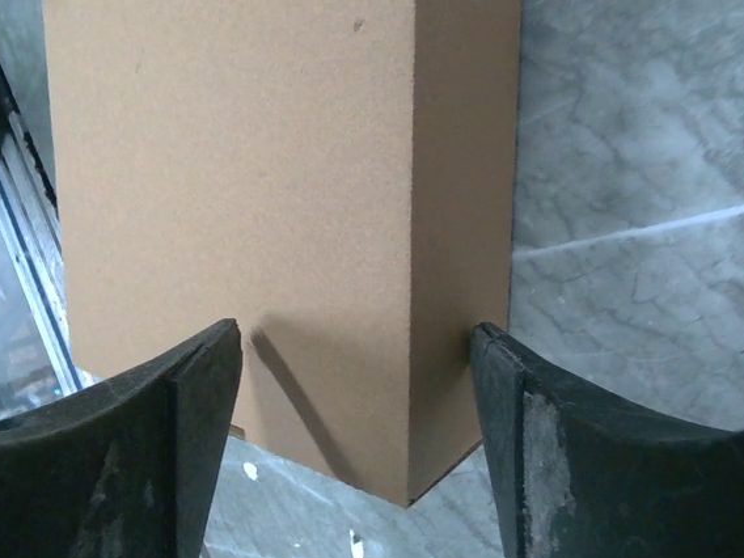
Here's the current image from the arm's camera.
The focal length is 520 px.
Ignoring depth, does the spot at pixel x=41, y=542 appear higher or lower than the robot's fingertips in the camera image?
lower
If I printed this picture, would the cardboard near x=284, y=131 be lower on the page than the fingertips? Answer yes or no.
no
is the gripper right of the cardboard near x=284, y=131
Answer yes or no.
yes
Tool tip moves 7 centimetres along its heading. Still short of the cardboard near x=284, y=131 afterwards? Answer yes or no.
no
